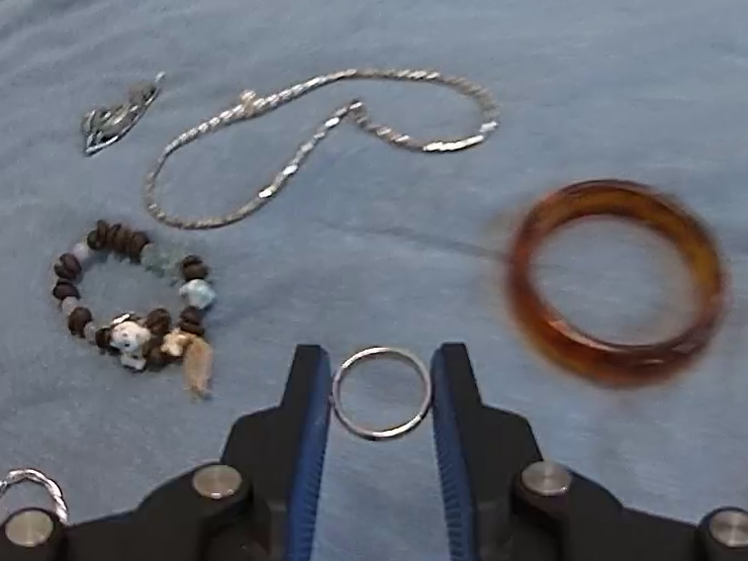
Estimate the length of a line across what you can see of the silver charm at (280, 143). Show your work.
Actual size: about 15.0 cm
Opposite edges: (144, 187), (473, 82)
Apparent size = sqrt((473 - 144)^2 + (187 - 82)^2) = 345 px
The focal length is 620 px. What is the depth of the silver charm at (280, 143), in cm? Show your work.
Depth = focal length * actual size / apparent size = 620 * 15.0 / 345 = 27.0 cm
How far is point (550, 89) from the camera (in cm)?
25.9
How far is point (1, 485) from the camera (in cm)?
17.9
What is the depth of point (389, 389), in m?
0.18
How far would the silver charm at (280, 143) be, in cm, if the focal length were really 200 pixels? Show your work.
Depth = focal length * actual size / apparent size = 200 * 15.0 / 345 = 8.7 cm
